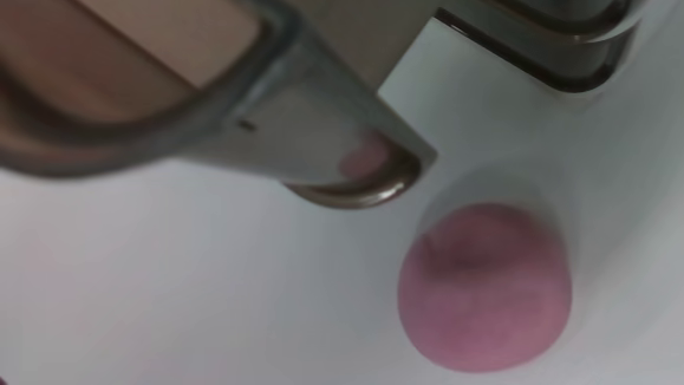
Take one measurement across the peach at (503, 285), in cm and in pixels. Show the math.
Actual size ≈ 7.7 cm
Edges: (397, 296), (570, 279)
Apparent size = √((570 - 397)² + (296 - 279)²) = 174 px
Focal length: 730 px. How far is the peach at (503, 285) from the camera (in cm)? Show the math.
Depth = focal length × actual size / apparent size = 730 × 7.7 / 174 = 32.3 cm
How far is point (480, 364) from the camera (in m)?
0.32
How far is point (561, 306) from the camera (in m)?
0.32
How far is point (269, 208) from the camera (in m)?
0.35
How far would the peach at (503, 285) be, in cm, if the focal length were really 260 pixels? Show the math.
Depth = focal length × actual size / apparent size = 260 × 7.7 / 174 = 11.5 cm
